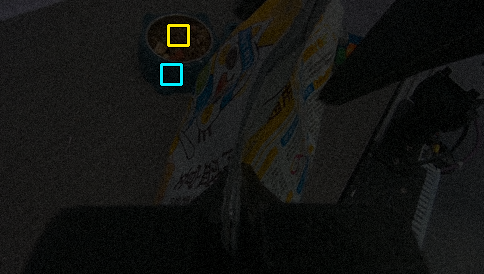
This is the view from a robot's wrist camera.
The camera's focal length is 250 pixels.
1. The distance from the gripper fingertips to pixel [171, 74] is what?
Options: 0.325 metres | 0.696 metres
0.325 metres
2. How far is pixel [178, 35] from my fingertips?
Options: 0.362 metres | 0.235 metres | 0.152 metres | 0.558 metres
0.362 metres
